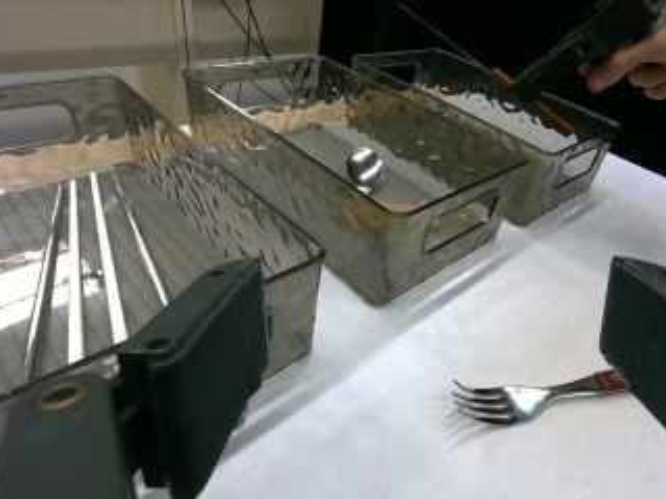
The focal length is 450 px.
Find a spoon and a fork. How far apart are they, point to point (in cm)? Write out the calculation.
Spoon: pixel (365, 161), depth ≈ 41.1 cm
Fork: pixel (510, 404), depth ≈ 26.1 cm
Difference across the image ≈ 19.5 cm
Depth difference = 41.1 − 26.1 = 15.0 cm
Distance = √(difference across the image² + depth difference²) = √(19.5² + 15.0²) = 24.6 cm
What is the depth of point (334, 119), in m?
0.51
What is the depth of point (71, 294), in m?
0.26
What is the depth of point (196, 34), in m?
1.32
